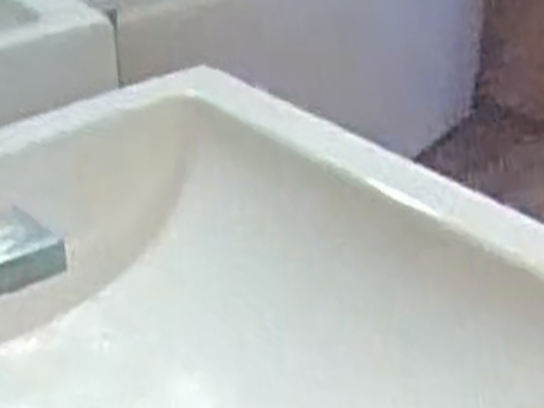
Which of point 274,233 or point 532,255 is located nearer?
point 532,255

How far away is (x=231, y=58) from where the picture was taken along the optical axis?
110.39 inches

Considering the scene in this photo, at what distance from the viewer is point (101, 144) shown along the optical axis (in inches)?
30.38

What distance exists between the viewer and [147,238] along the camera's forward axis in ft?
2.671

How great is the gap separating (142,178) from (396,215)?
183mm

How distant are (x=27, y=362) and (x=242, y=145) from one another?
200 mm

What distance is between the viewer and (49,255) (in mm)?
456

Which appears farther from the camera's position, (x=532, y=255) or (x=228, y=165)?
(x=228, y=165)

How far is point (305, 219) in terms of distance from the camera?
737 millimetres

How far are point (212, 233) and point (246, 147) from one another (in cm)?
6.6

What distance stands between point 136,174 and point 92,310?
0.100 m

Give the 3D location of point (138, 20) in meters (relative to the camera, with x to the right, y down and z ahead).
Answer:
(-0.282, -0.388, 2.429)

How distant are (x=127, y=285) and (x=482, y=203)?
26.2cm

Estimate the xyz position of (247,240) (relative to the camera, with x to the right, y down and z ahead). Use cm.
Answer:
(-1.6, 2.4, 76.8)

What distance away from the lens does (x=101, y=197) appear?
0.795m

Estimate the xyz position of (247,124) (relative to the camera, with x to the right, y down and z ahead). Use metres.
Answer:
(-0.016, -0.053, 0.763)

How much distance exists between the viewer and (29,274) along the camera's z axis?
1.516 ft

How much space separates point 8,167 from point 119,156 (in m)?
0.079

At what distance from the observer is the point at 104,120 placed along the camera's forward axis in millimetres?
777

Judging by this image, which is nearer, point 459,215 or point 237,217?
point 459,215

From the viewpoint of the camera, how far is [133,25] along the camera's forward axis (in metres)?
2.425
